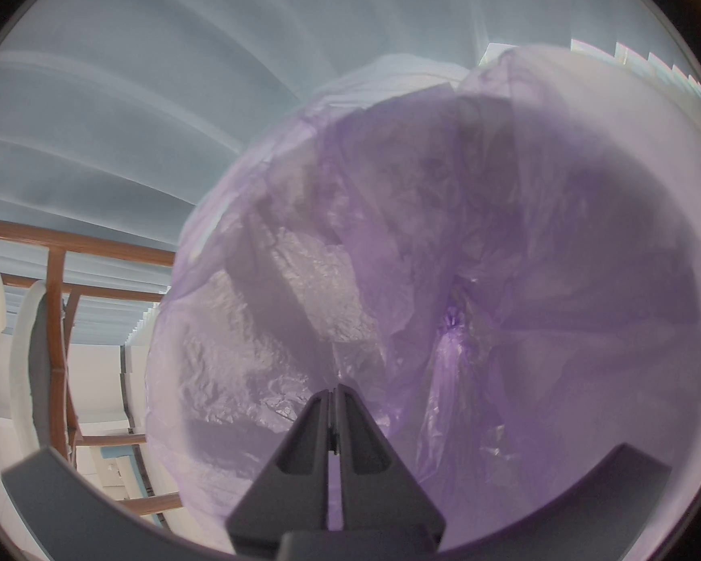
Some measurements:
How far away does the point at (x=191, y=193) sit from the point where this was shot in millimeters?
350
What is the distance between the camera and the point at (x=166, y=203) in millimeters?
395
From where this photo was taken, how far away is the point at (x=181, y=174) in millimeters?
315
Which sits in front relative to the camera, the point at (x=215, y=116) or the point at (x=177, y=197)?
point at (x=215, y=116)
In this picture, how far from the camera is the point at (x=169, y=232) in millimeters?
444
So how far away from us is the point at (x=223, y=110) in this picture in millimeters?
241
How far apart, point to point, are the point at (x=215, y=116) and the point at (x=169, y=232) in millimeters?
373
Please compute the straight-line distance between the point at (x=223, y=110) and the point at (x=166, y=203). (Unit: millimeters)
314
